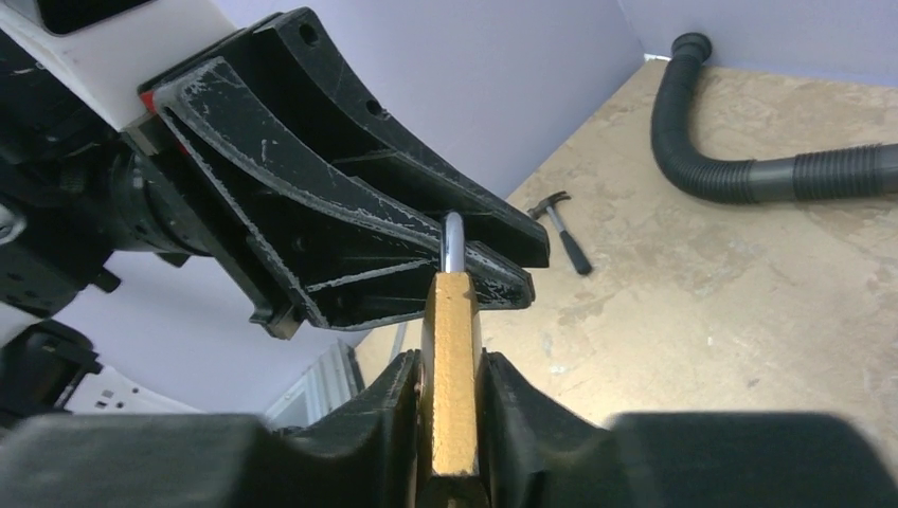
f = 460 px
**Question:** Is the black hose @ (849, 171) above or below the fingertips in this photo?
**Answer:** above

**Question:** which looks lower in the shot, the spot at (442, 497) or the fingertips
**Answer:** the spot at (442, 497)

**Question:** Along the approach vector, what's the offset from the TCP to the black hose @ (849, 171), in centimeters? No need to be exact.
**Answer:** 26

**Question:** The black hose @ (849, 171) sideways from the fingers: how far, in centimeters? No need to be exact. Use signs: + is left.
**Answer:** -35

